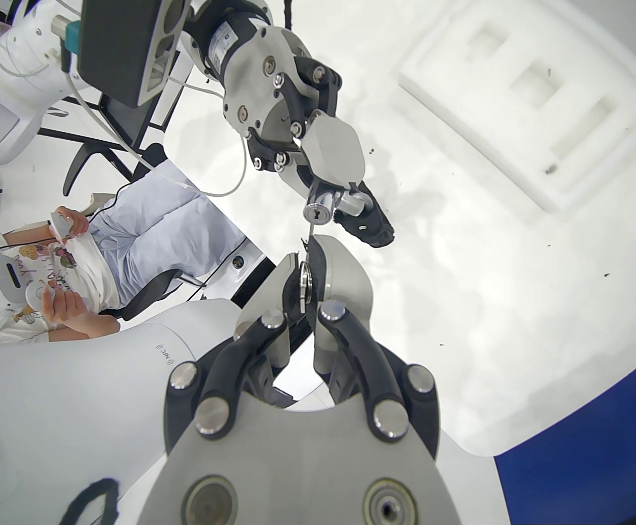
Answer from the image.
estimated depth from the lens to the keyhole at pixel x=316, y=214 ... 14.8 centimetres
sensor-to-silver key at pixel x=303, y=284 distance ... 11.0 centimetres
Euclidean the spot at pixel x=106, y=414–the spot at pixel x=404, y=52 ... 66.2 centimetres
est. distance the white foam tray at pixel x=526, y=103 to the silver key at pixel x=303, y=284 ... 41.4 centimetres
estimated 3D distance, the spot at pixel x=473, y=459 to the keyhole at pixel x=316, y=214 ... 146.2 centimetres
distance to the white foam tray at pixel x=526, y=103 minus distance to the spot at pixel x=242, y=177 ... -22.2 centimetres
